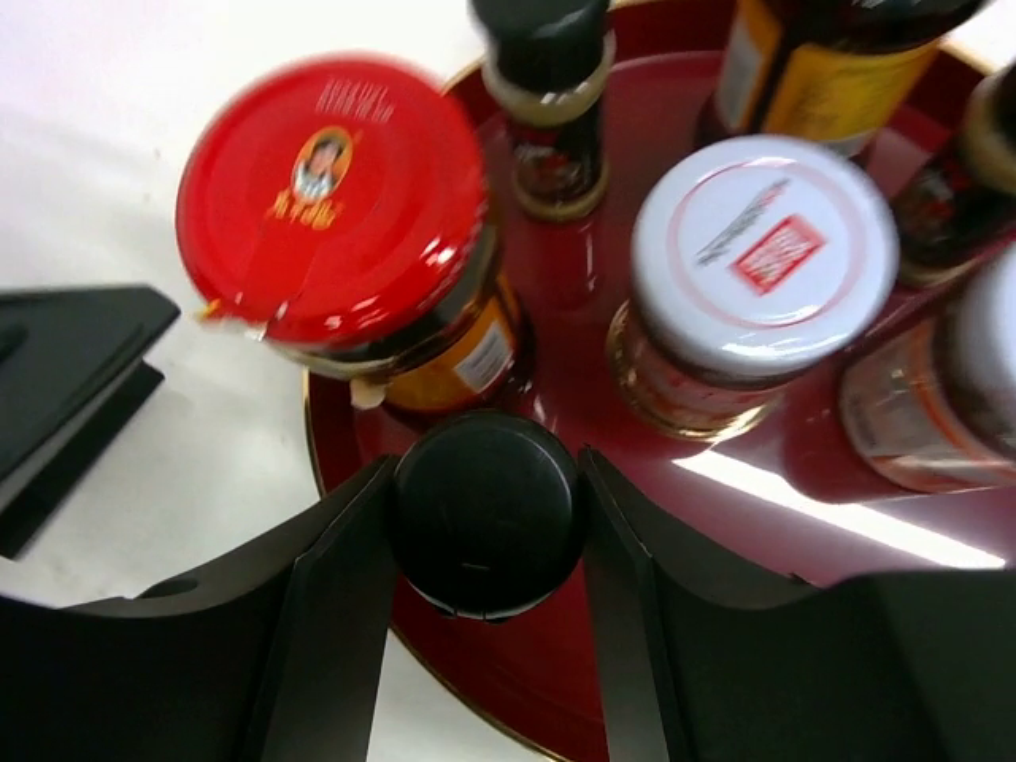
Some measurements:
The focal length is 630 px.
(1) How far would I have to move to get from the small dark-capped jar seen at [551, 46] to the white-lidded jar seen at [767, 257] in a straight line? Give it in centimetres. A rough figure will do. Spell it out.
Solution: Eight centimetres.
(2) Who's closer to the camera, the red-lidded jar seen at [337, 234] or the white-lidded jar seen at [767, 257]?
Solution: The red-lidded jar.
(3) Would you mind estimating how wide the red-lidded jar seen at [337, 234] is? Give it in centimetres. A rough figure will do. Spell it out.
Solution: Six centimetres.
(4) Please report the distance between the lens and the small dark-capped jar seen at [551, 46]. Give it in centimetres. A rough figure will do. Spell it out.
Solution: Seventeen centimetres.
